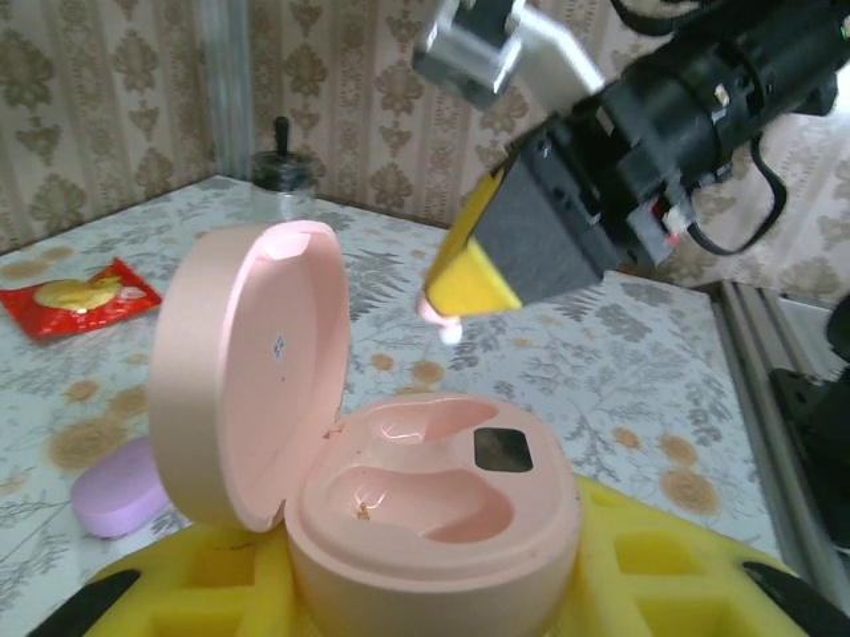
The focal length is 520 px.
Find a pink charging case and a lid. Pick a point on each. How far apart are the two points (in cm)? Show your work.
Pink charging case: pixel (429, 507), depth: about 6.9 cm
Lid: pixel (249, 361), depth: about 6.6 cm
Gap across the image: about 3.0 cm
Depth gap = 6.9 - 6.6 = 0.3 cm
Straight-line distance = sqrt(gap across the image^2 + depth gap^2) = sqrt(3.0^2 + 0.3^2) = 3.0 cm
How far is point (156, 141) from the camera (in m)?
0.674
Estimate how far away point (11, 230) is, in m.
0.529
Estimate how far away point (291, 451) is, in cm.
7.7
